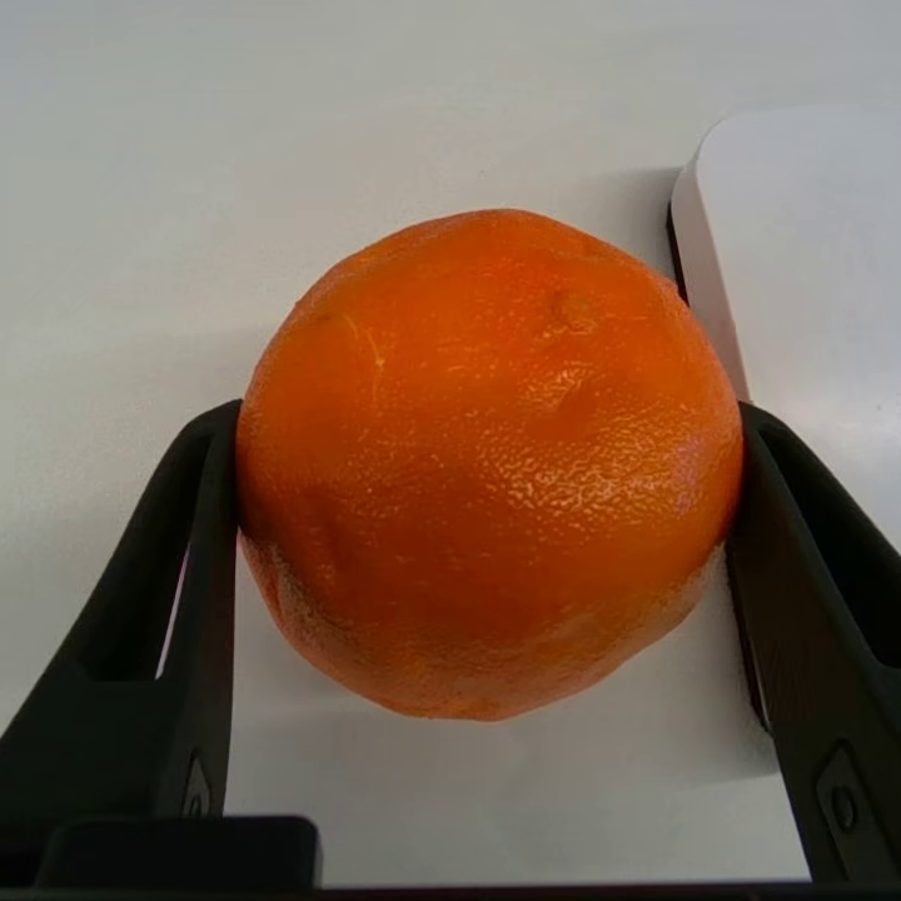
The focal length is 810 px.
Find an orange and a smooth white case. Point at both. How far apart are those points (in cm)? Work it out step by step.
Orange: at (491, 439), depth ≈ 8.9 cm
Smooth white case: at (846, 214), depth ≈ 15.4 cm
Difference in the image plane ≈ 8.6 cm
Depth difference = 15.4 − 8.9 = 6.5 cm
Distance = √(difference in the image plane² + depth difference²) = √(8.6² + 6.5²) = 10.8 cm
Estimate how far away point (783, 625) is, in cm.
9.7
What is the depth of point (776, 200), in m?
0.154
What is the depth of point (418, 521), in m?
0.091
